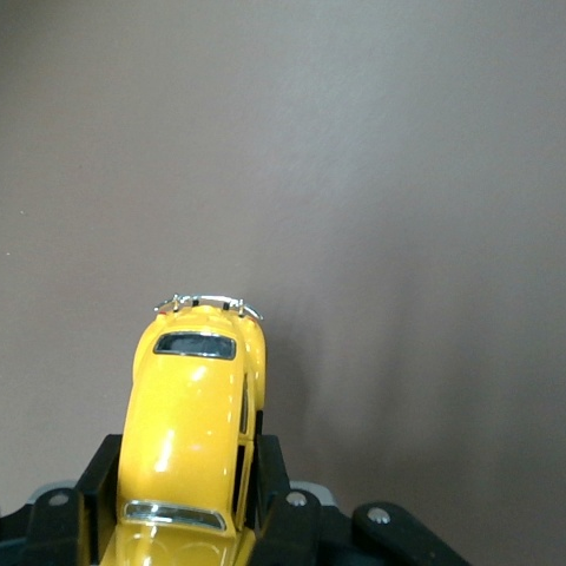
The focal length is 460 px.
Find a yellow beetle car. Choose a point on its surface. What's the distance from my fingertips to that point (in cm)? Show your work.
Where the fingertips would meet: at (190, 460), depth ~ 16.4 cm
Yellow beetle car: at (198, 372), depth ~ 14.0 cm
Forward = object depth - fingertip depth = 14.0 - 16.4 = -2.4 cm
Right of the fingertips ~ 0.4 cm
Down from the fingertips ~ -3.7 cm
Total distance = sqrt(forward**2 + right**2 + down**2) = sqrt((-2.4)**2 + 0.4**2 + (-3.7)**2) = 4.4 cm
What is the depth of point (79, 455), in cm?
22.1
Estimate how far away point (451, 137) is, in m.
0.25
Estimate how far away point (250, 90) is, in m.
0.28
